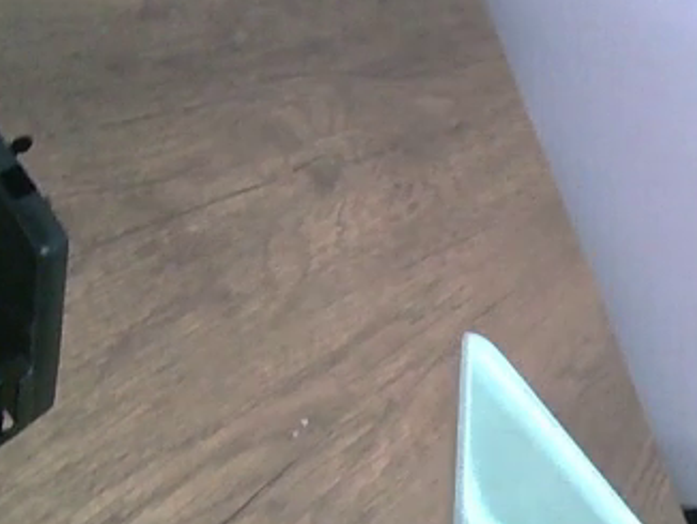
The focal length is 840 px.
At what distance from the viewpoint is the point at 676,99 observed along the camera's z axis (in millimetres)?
596

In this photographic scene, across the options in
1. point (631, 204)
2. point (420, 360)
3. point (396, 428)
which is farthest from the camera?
point (631, 204)

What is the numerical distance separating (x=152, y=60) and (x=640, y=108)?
395mm

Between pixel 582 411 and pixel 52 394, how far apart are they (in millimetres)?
404

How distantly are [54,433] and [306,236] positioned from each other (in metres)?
0.15

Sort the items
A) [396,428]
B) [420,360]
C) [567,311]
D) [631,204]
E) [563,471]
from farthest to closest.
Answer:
1. [631,204]
2. [567,311]
3. [420,360]
4. [396,428]
5. [563,471]

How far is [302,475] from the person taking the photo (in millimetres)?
352

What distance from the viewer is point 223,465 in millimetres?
323

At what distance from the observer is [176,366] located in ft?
1.05

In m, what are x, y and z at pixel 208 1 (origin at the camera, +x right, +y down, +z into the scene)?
(-0.061, -0.115, 0.386)

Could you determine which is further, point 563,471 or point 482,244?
point 482,244

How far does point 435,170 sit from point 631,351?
291 mm

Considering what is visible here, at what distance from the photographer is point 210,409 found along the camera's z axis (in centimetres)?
32.6

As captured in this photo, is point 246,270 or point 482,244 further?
point 482,244

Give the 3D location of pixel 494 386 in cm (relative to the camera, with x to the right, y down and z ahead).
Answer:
(2.0, 1.7, 11.5)

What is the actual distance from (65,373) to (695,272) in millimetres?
500

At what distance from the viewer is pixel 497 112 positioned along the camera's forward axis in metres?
0.57

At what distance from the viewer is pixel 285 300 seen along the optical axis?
37.2 centimetres

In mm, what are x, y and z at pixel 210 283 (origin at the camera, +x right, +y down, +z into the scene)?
(-54, 9, 343)

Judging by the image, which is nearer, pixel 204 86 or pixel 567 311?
pixel 204 86

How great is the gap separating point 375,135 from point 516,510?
1.122ft

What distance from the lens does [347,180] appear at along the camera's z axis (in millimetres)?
427

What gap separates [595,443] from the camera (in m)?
0.56
